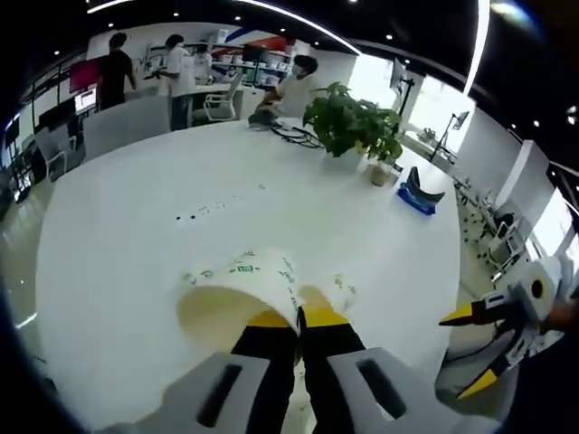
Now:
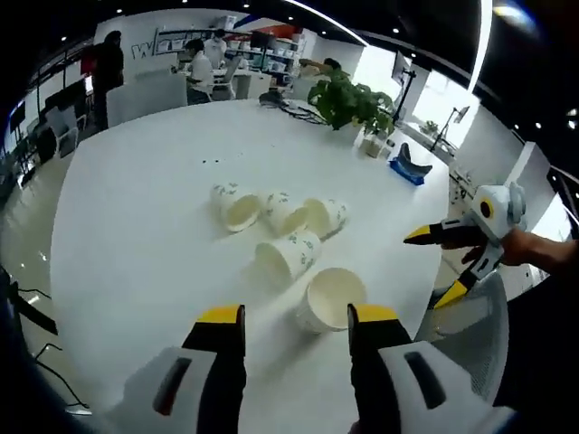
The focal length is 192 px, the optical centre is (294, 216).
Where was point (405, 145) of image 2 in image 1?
[415, 169]
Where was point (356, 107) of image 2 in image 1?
[361, 130]
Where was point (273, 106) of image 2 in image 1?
[264, 128]
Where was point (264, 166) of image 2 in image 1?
[252, 219]
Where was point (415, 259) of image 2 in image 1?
[430, 319]
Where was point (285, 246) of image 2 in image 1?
hidden
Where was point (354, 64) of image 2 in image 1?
[347, 74]
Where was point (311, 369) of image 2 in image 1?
out of view
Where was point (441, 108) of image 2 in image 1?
[439, 114]
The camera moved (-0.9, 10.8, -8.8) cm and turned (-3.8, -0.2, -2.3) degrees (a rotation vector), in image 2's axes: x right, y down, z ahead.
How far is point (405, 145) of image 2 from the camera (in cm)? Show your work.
Same point in image 1: (415, 169)
Lens distortion: too large to triangulate
Depth ≈ 70.9 cm
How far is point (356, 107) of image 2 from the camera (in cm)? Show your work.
Same point in image 1: (361, 130)
Lens distortion: too large to triangulate
Depth ≈ 60.7 cm
